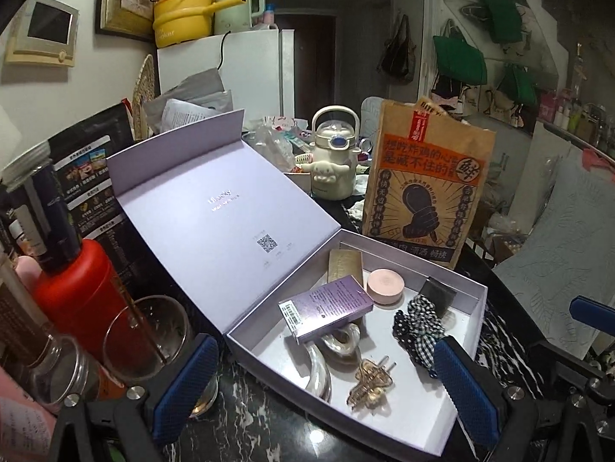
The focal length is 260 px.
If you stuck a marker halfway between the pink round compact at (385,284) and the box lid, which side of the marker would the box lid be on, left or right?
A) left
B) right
A
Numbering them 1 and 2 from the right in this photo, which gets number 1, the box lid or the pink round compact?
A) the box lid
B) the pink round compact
B
